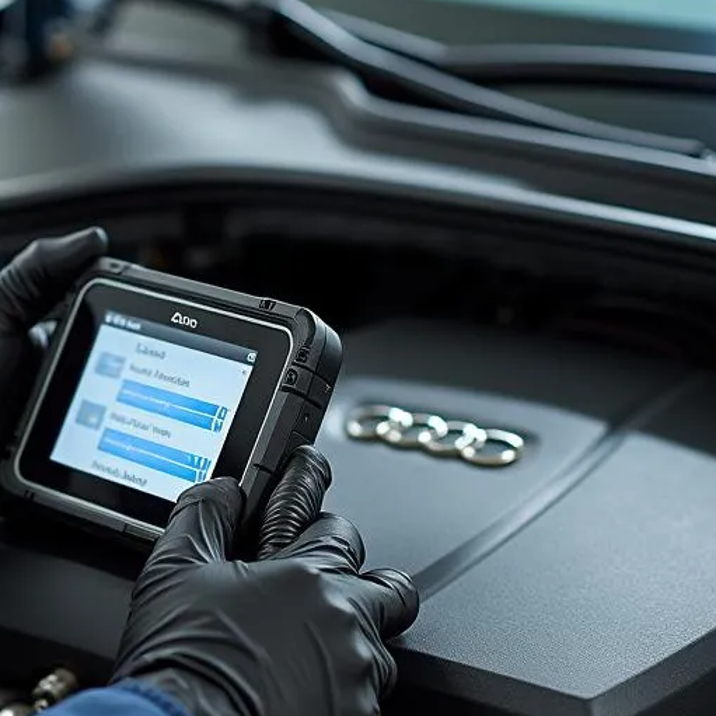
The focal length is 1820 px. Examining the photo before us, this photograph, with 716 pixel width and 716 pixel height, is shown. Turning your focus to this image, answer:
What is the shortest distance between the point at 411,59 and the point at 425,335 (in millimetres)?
344

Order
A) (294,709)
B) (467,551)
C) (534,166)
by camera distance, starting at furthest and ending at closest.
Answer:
(534,166) → (467,551) → (294,709)

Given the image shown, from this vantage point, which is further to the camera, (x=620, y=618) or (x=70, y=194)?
(x=70, y=194)

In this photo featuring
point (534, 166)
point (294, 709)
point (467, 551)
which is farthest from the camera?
point (534, 166)

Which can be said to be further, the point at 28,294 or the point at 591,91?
the point at 591,91

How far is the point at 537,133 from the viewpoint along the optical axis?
1.49m

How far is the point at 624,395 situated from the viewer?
131 centimetres

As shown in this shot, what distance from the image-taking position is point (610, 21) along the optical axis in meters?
1.65

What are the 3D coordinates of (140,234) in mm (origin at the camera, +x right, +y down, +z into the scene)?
(-186, -106, 1555)

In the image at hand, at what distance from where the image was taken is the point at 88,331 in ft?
4.01

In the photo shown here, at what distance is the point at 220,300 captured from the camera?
1149mm

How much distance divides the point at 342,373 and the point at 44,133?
1.68ft

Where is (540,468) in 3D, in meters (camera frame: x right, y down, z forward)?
(0.12, 0.07, 1.21)

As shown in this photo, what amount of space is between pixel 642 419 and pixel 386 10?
625 millimetres

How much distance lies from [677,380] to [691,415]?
0.05 meters

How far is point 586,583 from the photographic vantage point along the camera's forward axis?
3.56 feet

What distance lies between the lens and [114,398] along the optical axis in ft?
3.90

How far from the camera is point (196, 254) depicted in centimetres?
155

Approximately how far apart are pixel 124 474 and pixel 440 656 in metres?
0.26

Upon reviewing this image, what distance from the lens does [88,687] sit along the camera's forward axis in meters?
1.14

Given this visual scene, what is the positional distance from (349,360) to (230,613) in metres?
0.49

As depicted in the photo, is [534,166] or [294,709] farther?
[534,166]

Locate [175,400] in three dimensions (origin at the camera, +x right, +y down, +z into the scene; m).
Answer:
(-0.12, 0.03, 1.15)
